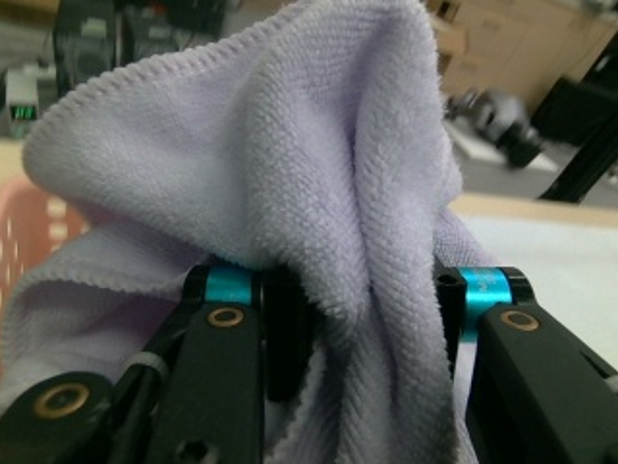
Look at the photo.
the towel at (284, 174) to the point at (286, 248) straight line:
1.3 cm
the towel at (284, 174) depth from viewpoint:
7.7 cm
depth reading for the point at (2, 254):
19.7 cm
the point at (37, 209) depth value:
21.2 cm
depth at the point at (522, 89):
298.0 cm
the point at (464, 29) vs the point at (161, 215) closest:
the point at (161, 215)
